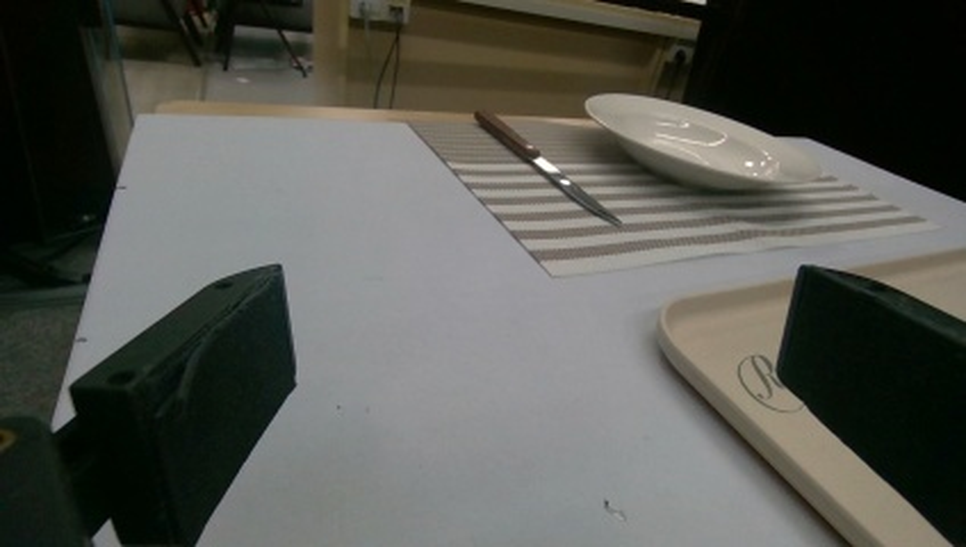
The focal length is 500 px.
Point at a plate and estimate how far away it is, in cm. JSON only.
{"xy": [698, 142], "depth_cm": 51.6}
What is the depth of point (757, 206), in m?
0.425
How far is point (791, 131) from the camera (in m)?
1.118
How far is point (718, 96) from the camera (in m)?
1.342
